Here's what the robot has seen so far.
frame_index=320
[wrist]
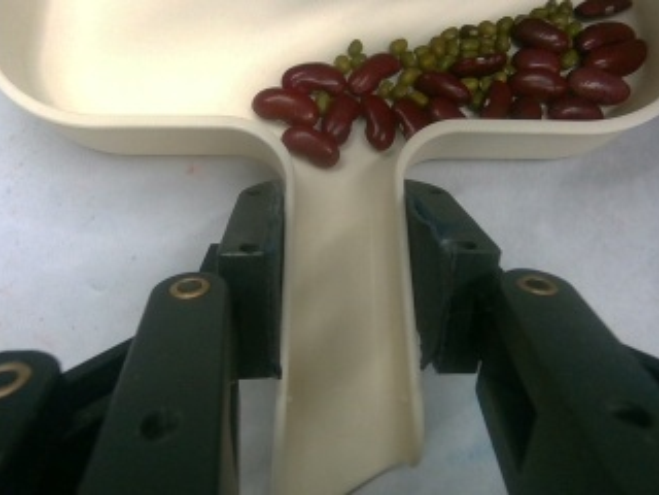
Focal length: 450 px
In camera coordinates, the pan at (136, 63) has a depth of 11.9 cm.
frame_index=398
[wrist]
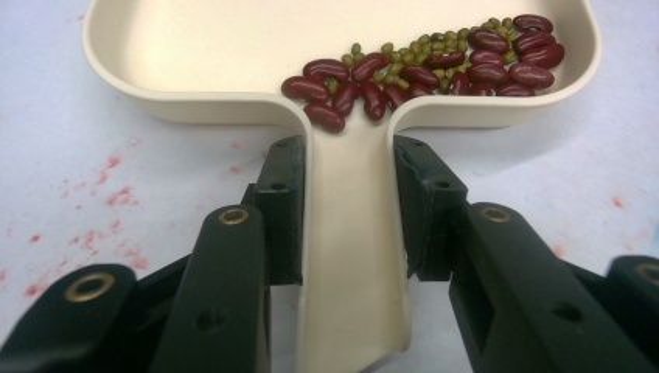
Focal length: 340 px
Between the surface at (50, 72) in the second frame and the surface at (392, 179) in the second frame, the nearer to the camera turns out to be the surface at (392, 179) in the second frame.
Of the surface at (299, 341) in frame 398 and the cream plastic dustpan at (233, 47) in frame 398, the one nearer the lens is the surface at (299, 341) in frame 398.
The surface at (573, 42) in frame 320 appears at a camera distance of 11.8 cm.
